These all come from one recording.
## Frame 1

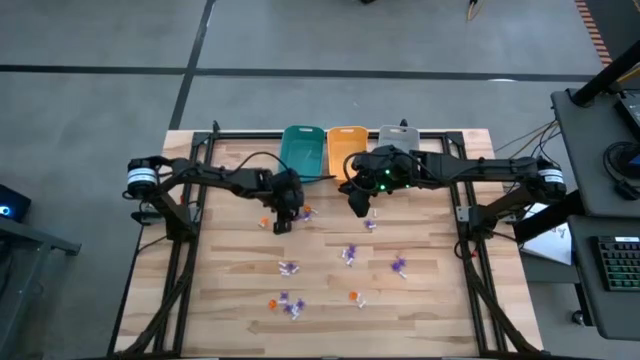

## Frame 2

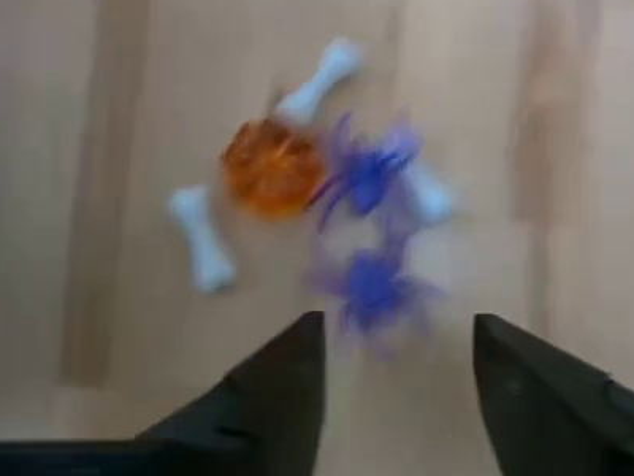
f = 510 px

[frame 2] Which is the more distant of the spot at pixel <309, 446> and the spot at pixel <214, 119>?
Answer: The spot at pixel <214, 119> sits farther back.
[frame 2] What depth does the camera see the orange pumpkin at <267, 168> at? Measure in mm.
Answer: Approximately 127 mm.
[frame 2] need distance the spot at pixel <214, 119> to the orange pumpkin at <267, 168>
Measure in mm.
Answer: About 19 mm.
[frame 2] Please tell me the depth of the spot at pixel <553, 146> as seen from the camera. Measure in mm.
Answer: That's 134 mm.
